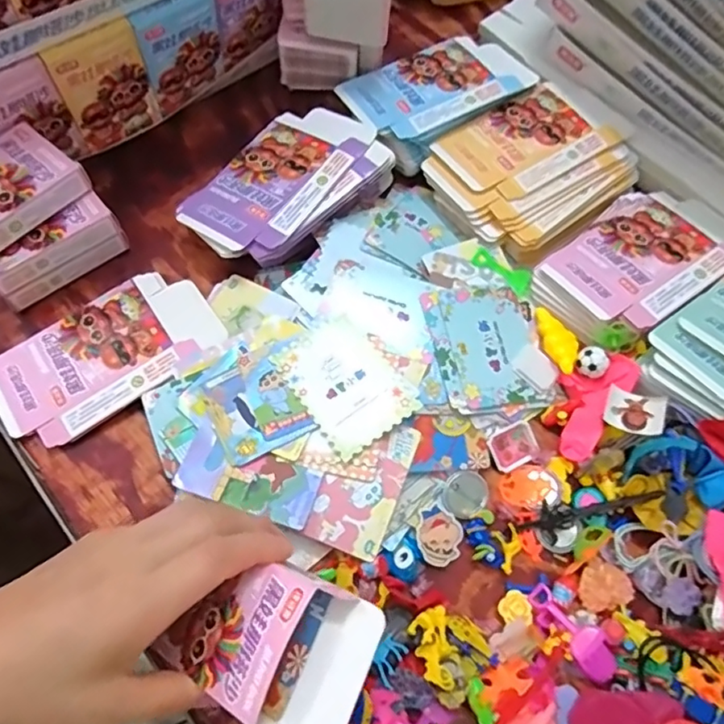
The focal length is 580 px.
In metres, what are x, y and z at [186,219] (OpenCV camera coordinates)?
(-0.128, -0.104, 0.421)

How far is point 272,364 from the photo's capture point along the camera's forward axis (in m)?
0.38

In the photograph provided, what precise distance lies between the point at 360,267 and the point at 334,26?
0.19 metres

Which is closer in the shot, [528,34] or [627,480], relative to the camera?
[627,480]

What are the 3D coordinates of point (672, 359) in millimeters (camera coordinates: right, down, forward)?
(203, -1, 377)

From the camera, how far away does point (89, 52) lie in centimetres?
40.6

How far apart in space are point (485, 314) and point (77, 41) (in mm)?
340

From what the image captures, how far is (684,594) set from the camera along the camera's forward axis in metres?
0.35

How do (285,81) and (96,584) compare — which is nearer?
(96,584)

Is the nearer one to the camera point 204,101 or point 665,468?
point 665,468

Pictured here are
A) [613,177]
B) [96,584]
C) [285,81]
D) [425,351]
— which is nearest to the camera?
[96,584]

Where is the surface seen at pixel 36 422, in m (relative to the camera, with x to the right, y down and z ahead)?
(-0.216, 0.040, 0.383)

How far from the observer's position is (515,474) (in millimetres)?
384

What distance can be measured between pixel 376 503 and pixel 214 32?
1.262 ft

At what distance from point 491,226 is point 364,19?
188 mm

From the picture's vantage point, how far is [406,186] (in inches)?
18.75

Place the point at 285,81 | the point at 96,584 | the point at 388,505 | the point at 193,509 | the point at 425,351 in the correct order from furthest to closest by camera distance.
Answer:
the point at 285,81 → the point at 425,351 → the point at 388,505 → the point at 193,509 → the point at 96,584

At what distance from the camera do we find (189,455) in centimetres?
36.7

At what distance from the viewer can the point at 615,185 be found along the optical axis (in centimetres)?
45.7

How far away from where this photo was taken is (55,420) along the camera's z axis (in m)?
0.38

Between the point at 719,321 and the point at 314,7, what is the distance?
36.9cm

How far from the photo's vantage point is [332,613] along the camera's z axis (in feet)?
0.93

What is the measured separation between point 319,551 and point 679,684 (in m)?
0.22
